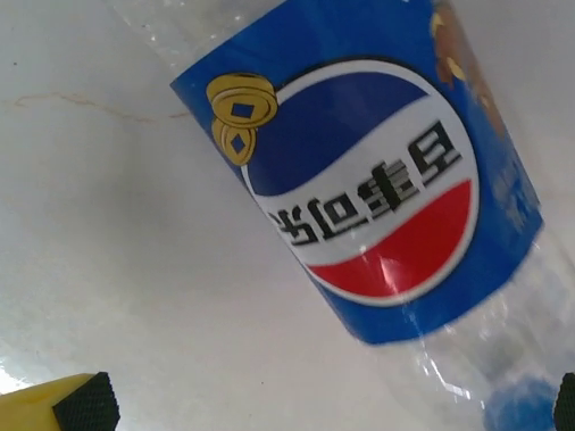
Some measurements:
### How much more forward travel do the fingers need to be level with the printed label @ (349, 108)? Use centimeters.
approx. 1.4cm

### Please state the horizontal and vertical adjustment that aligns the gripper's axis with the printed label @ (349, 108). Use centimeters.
right by 0.3cm, up by 5.6cm

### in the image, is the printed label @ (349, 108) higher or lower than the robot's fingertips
higher

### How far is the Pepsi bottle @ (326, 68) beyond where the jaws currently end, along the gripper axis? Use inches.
approx. 0.6in

